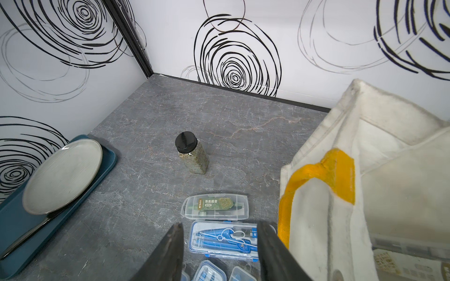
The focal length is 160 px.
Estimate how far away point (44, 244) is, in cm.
34.4
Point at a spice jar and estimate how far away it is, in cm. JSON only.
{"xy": [191, 151], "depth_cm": 30.9}
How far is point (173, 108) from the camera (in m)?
0.533
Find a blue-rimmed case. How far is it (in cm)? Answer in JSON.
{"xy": [219, 239], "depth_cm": 28.5}
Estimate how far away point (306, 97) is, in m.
0.462
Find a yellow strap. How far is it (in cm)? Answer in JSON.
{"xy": [335, 170], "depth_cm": 12.9}
